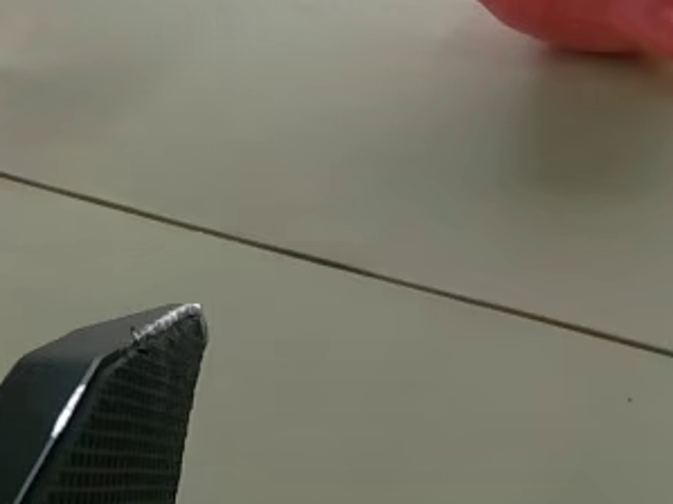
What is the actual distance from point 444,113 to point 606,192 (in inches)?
2.67

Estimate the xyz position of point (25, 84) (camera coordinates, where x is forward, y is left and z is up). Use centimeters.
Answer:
(35.3, 11.9, 6.5)

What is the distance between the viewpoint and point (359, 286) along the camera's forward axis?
248mm

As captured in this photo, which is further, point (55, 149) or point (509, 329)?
point (55, 149)

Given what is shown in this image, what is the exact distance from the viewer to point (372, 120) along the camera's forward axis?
12.13 inches

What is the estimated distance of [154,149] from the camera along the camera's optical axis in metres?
0.310

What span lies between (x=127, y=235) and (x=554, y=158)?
136 mm

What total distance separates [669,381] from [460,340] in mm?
53

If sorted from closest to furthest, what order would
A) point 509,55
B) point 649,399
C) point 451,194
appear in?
point 649,399 → point 451,194 → point 509,55

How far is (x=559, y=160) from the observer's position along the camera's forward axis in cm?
28.0

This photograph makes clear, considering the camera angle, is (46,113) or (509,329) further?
(46,113)

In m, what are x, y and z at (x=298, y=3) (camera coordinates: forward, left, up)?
(0.379, 0.016, 0.106)

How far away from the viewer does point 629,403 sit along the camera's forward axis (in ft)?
0.679

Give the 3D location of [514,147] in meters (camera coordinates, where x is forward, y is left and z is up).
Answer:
(0.288, -0.059, 0.035)

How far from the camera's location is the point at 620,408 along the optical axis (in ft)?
0.676

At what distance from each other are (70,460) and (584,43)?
280 millimetres

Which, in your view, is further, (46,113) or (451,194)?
(46,113)

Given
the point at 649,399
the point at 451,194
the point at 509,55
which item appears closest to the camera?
the point at 649,399

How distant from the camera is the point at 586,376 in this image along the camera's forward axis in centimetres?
21.5

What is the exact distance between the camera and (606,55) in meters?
0.321

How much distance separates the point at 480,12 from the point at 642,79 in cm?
7.8

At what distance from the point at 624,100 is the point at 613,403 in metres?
0.133

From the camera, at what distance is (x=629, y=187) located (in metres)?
0.267
